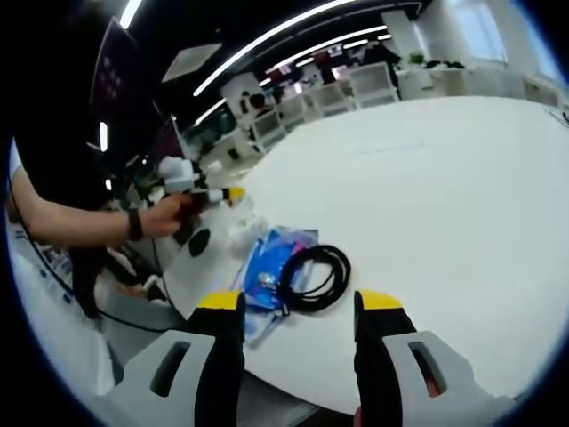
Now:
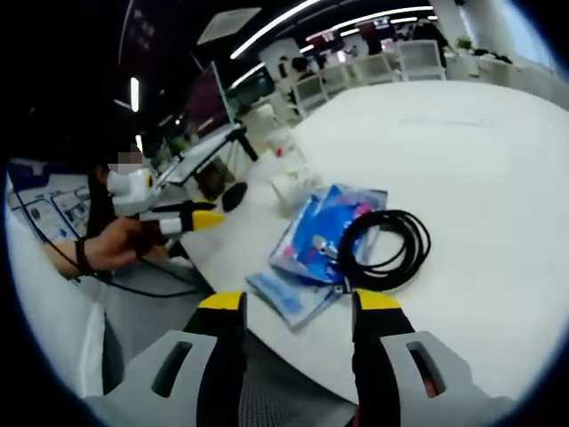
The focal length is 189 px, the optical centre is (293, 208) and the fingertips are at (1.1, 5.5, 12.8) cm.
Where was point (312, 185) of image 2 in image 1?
[258, 229]
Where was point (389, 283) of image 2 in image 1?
[320, 305]
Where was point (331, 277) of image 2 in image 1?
[274, 304]
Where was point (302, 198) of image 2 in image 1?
[251, 241]
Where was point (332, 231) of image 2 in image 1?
[274, 267]
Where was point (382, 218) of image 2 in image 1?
[314, 253]
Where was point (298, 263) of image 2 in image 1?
[246, 295]
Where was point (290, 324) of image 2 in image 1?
[247, 342]
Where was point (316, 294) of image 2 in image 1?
[265, 318]
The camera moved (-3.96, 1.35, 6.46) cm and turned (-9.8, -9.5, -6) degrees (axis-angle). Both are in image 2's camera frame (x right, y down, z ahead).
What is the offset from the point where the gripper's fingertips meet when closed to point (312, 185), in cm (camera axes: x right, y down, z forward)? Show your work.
Same point in image 1: (258, 229)
Lens distortion: small
Without the rotation = (258, 229) rotated by (9.8, 9.5, 6) degrees = (290, 194)
Parallax in x = 290 - 312 = -22 px
Pixels from centre = 290 - 293 = -3 px
Depth = (focal length * move right - pixels from centre * move ahead) / parallax = (189 * (-3.96) - (-3) * 6.46) / (-22) = (-748.44 - (-19.38)) / (-22) = -729.06 / (-22) = 33.1 cm
Right of the camera = (x - centre x) * depth / focal length = (312 - 293) * 33.1 / 189 = 3.3 cm
Down from the camera = (y - centre y) * depth / focal length = (185 - 208) * 33.1 / 189 = -4.0 cm
Offset = (right, down, depth) - fingertips = (3.3, -4.0, 33.1) - (1.1, 5.5, 12.8) = (2.2, -9.5, 20.3) cm
Would the fingertips close on that exact spot? no
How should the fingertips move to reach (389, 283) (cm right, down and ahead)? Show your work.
Same point in image 1: (320, 305)
Lens distortion: too large to triangulate
Depth: about 16.7 cm
Right of the camera: about 10.0 cm
Down from the camera: about 7.8 cm
Offset = (right, down, depth) - fingertips = (10.0, 7.8, 16.7) - (1.1, 5.5, 12.8) = (8.9, 2.3, 3.9) cm
Would the fingertips close on that exact spot? no
